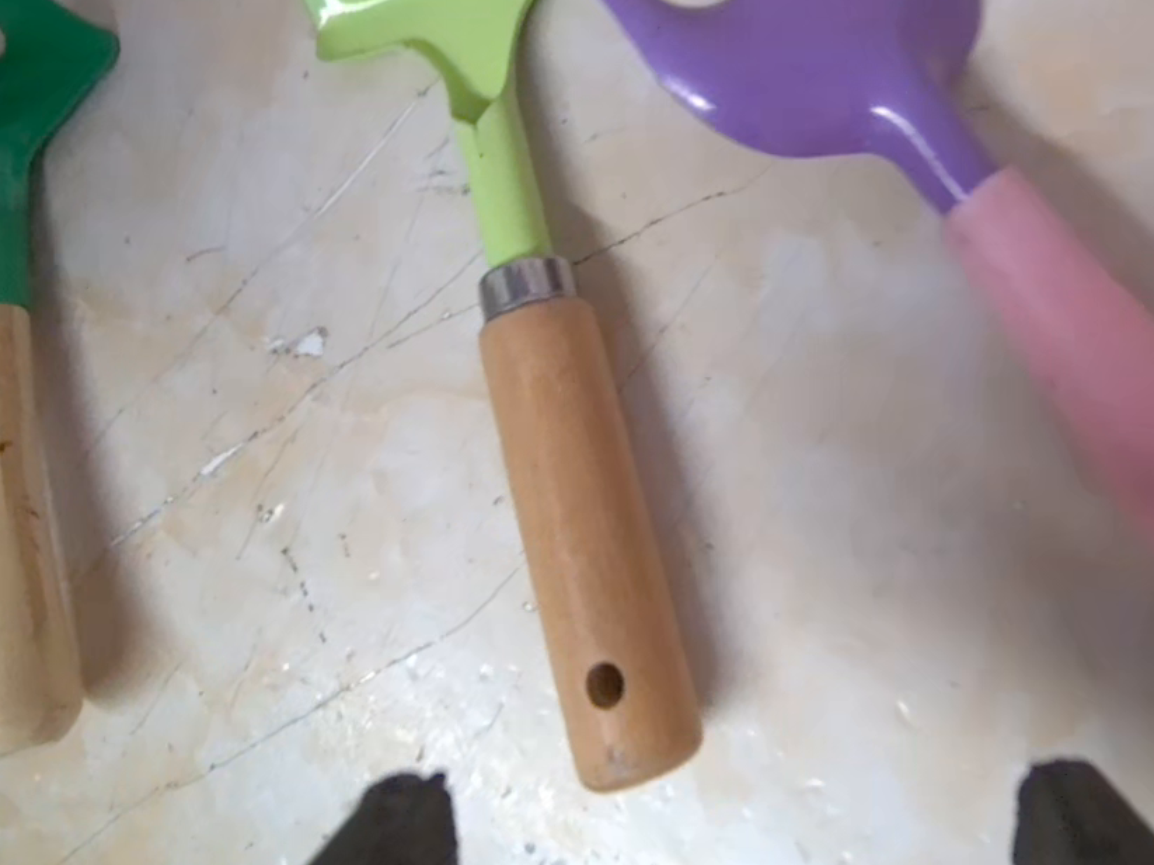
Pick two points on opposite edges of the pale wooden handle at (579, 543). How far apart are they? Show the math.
Physical size ≈ 2.2 cm
Opposite edges: (526, 557), (650, 527)
Size in pixels = sqrt((650 - 526)^2 + (557 - 527)^2) = 128 px
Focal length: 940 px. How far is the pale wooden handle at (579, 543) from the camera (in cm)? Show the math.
Depth = focal length * physical size / size in pixels = 940 * 2.2 / 128 = 16.2 cm
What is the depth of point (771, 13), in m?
0.167
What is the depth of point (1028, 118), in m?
0.176
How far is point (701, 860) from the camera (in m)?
0.173
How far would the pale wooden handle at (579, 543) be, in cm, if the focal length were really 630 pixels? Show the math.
Depth = focal length * physical size / size in pixels = 630 * 2.2 / 128 = 10.8 cm
